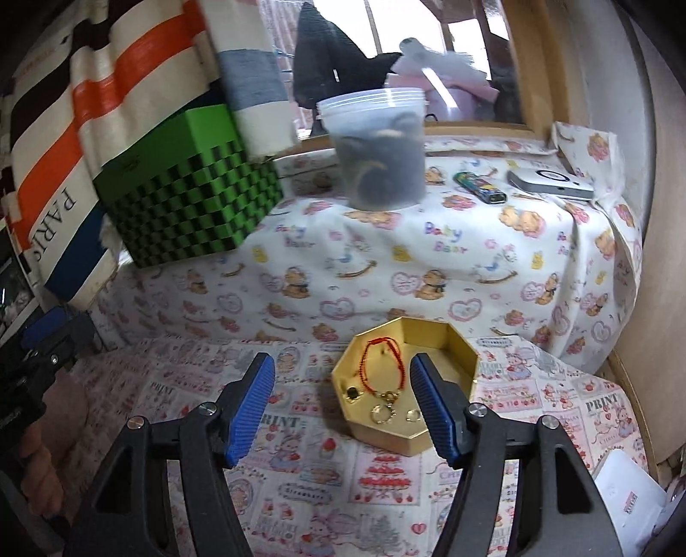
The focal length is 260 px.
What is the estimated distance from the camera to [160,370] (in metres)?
0.298

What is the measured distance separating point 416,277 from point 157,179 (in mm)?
256

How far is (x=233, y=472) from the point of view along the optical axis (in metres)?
0.180

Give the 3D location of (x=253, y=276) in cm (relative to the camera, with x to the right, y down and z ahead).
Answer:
(-9.3, -1.3, 26.2)

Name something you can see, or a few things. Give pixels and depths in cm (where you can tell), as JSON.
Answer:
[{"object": "lidded clear tub", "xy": [377, 150]}, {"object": "gold octagonal box", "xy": [461, 343], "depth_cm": 21.4}, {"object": "red cord bracelet", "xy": [377, 360]}, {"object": "green checkered box", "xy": [189, 206], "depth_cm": 19.4}]

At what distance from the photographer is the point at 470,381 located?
20.9 cm

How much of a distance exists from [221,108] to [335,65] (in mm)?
297

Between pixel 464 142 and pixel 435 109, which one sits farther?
pixel 435 109

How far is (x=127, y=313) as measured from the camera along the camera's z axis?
1.162 feet

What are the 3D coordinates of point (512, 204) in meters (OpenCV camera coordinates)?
(0.145, -0.073, 0.183)

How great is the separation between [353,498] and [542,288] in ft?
0.829

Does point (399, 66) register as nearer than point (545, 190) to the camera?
No

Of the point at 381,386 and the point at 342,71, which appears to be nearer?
the point at 381,386

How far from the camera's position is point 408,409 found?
8.17 inches

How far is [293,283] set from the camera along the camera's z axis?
0.257 m

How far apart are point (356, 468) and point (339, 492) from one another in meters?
0.025

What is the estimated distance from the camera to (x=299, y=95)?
0.409 meters

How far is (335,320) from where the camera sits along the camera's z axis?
0.915ft
